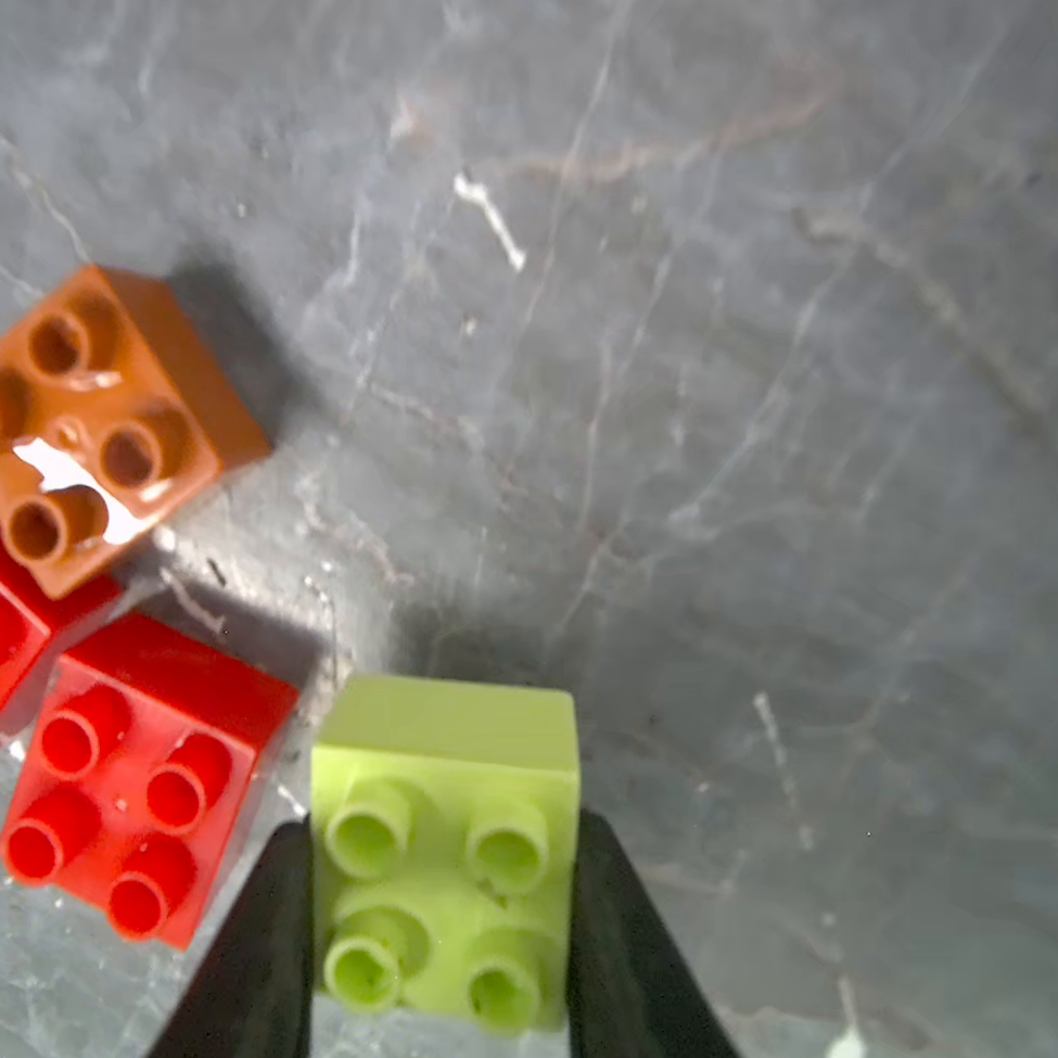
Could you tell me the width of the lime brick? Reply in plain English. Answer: Probably around 2.9 centimetres.
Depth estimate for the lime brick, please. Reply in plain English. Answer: Close to 8.5 centimetres.
